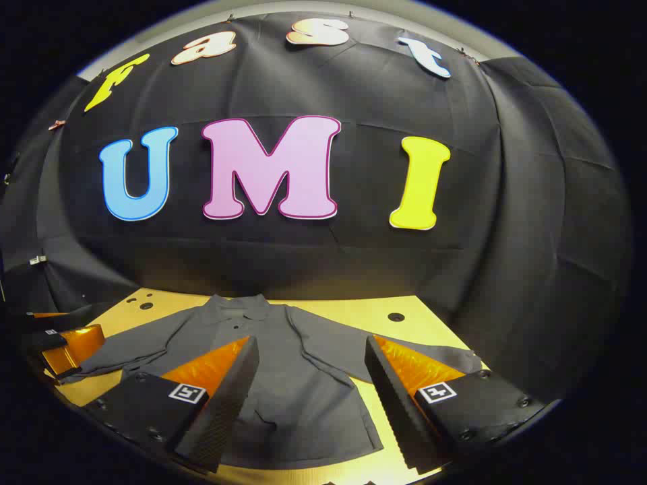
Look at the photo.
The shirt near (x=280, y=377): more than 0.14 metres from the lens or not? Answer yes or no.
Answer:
Yes
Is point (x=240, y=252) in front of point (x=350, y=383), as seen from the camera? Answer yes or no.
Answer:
No
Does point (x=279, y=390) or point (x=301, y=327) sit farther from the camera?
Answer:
Point (x=301, y=327)
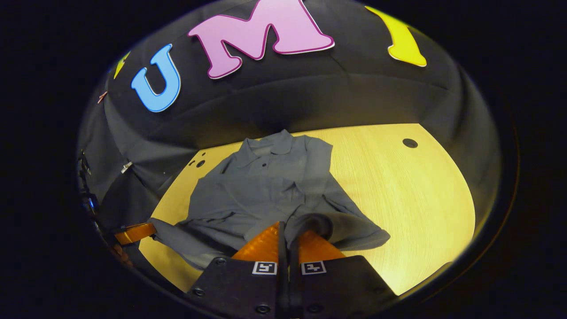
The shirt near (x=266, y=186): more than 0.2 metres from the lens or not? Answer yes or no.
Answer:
Yes
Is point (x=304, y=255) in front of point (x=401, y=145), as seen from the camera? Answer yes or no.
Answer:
Yes
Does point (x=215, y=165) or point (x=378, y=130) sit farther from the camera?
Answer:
Point (x=215, y=165)
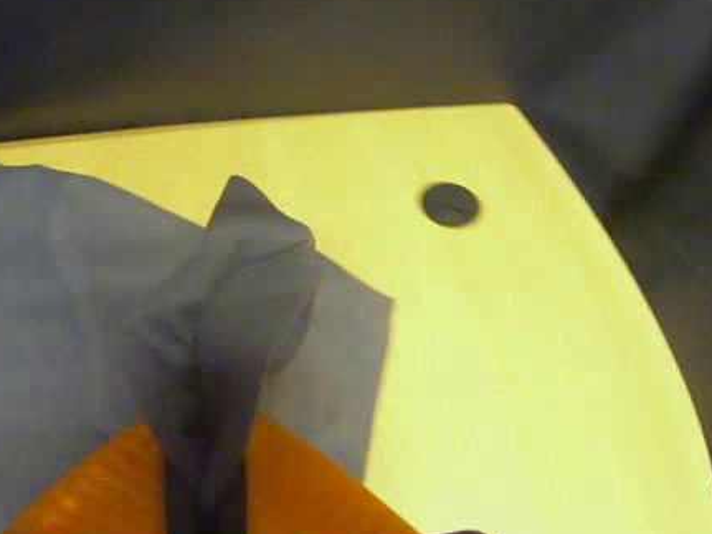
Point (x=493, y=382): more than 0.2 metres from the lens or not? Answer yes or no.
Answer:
Yes
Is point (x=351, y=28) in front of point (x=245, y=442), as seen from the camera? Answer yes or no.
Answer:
No
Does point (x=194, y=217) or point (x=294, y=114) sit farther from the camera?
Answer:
Point (x=294, y=114)
